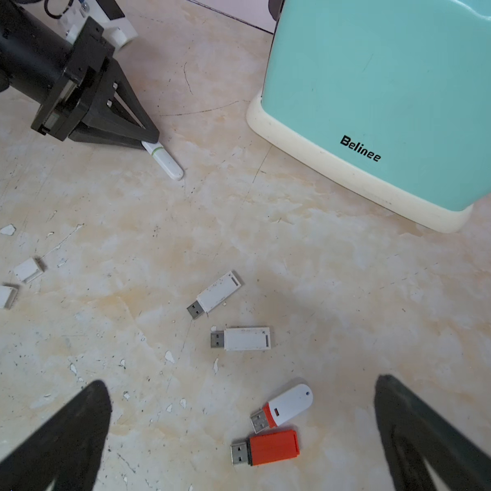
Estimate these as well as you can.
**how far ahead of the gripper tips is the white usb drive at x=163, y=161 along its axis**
approximately 252 mm

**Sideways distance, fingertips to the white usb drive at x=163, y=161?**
91 mm to the left

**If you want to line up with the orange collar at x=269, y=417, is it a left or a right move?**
right

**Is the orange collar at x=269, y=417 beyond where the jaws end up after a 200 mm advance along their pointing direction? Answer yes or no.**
no

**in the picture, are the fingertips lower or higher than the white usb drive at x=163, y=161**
lower

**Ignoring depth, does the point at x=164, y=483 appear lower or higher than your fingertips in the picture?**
lower

